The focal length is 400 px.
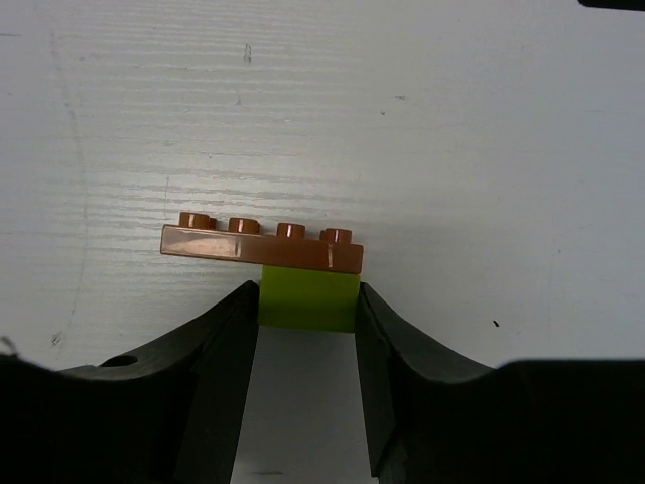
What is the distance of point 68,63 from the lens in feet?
0.487

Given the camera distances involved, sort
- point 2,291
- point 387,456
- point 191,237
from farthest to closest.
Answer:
1. point 2,291
2. point 191,237
3. point 387,456

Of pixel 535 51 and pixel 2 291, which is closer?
pixel 2 291

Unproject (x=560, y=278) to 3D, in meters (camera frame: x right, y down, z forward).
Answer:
(0.103, 0.013, 0.170)

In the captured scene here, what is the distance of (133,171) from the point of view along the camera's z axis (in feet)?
0.496

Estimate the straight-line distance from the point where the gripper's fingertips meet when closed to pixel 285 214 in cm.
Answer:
3.2

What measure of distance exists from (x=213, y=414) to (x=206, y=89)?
0.121m

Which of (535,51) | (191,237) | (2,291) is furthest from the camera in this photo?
(535,51)

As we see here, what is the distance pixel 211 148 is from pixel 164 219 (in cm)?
3.3

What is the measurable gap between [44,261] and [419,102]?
16.0cm

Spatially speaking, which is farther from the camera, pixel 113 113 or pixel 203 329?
pixel 113 113

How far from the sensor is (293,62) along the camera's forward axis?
157mm

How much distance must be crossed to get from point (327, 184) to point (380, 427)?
0.096m

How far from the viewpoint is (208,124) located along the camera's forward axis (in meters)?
0.154

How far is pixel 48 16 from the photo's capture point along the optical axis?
0.148 m

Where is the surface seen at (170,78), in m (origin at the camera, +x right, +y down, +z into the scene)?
(-0.059, -0.066, 0.152)

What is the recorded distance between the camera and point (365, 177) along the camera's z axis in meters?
0.161

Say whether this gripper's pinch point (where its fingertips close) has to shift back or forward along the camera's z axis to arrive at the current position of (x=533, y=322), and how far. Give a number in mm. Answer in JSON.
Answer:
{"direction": "forward", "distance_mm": 19}

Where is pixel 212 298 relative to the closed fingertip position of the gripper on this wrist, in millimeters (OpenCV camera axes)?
(-37, 3, 5)

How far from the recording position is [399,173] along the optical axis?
0.162m

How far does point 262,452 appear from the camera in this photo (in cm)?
15.6

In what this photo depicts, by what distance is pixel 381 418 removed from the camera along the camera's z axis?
0.297 ft

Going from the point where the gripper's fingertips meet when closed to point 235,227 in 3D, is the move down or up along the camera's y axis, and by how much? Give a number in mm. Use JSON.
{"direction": "up", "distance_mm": 23}

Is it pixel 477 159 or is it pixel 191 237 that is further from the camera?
pixel 477 159

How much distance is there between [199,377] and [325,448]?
102mm

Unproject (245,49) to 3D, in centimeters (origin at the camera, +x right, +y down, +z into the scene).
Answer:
(-3.1, -7.9, 15.6)

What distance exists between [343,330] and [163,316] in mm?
72
